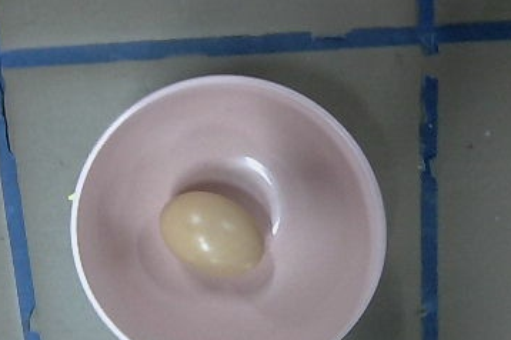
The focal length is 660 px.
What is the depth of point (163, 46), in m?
0.358
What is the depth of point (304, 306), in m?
0.353
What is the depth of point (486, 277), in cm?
38.8
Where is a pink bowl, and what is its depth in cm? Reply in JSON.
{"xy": [241, 139], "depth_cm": 35.8}
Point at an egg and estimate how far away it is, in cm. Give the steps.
Position in the image: (209, 232)
Edge pixels: (163, 209), (260, 258)
Apparent size = sqrt((260 - 163)**2 + (258 - 209)**2) = 109 px
Real size ~ 5.7 cm
Depth = focal length * real size / apparent size = 660 * 5.7 / 109 = 34.5 cm
